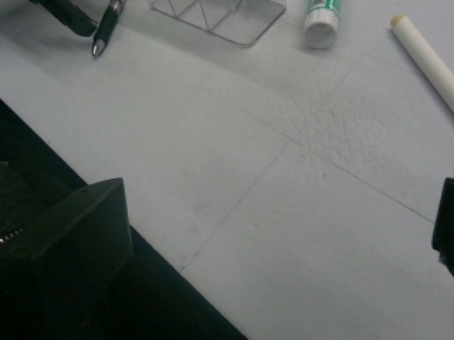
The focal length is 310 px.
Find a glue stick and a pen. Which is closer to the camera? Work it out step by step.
Glue stick: at (319, 30), depth ≈ 22.3 cm
Pen: at (105, 24), depth ≈ 28.3 cm
Compare the depths: 22.3 < 28.3
Closer: glue stick
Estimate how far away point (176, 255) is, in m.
0.185
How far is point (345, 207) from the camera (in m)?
0.181
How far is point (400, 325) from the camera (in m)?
0.151
